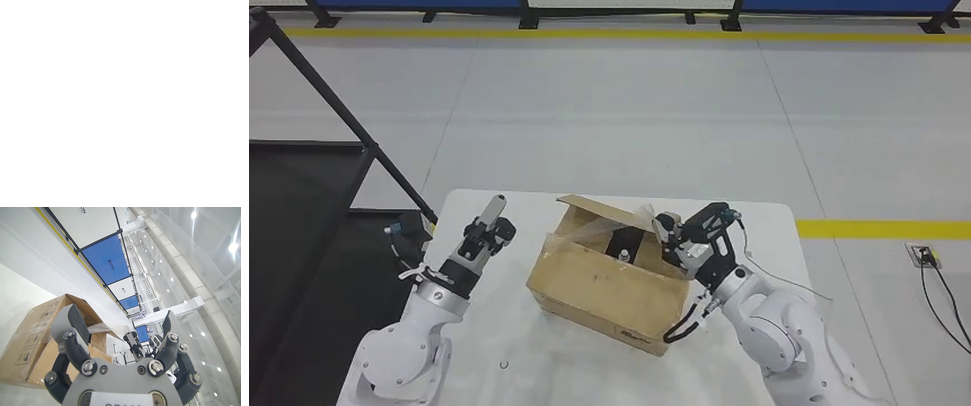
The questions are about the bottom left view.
(1) Say whether the spot at (221, 308) is located less than 10 meters from the camera that shot this. (Y/N)
Solution: Y
(2) The spot at (169, 227) is it farther from camera than the spot at (39, 260)? (Y/N)
Solution: Y
(3) Is the spot at (127, 281) more than 2 meters from where the picture was taken? (Y/N)
Solution: Y
(4) how far away is the spot at (157, 267) from the camera in this shot
Solution: approximately 10.14 meters
